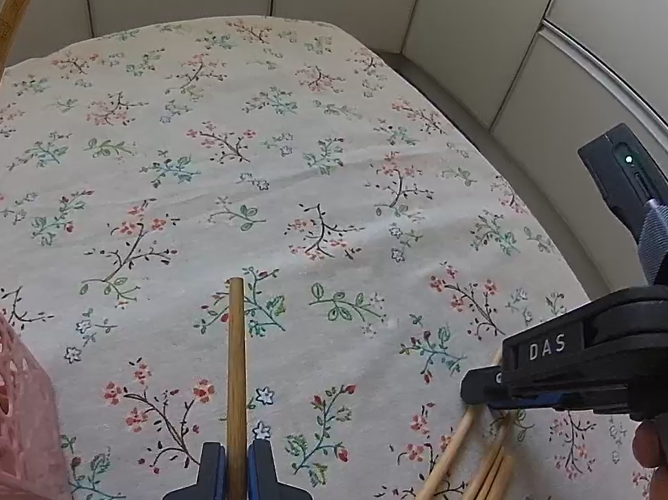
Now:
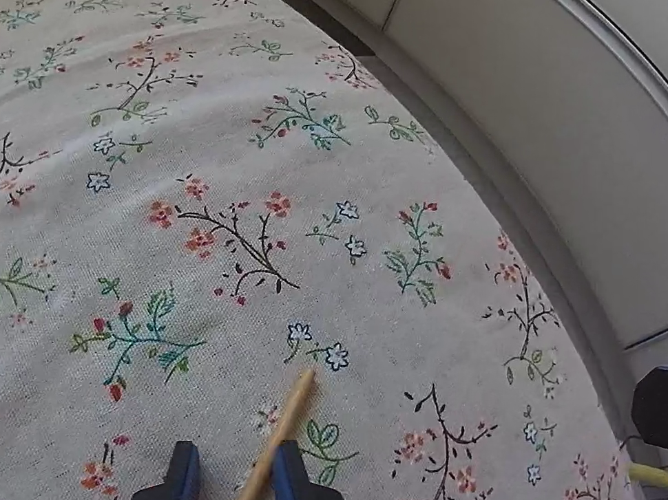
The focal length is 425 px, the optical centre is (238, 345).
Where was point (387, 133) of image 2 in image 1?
[536, 246]
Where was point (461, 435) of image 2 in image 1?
[579, 425]
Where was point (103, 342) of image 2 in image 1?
[417, 350]
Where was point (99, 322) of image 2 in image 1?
[413, 339]
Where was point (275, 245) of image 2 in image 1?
[492, 310]
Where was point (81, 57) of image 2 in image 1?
[350, 157]
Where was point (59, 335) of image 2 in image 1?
[393, 342]
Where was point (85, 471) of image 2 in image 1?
[413, 420]
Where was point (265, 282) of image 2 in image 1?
[489, 329]
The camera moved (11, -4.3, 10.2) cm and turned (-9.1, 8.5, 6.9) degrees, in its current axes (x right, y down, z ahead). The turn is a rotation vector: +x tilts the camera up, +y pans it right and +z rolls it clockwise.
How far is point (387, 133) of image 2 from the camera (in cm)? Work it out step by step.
In image 1: (536, 246)
Lens distortion: too large to triangulate
Depth by eye ~ 18.6 cm
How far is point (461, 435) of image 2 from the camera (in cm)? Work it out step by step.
In image 1: (579, 425)
Lens distortion: too large to triangulate
Depth by eye ~ 14.5 cm
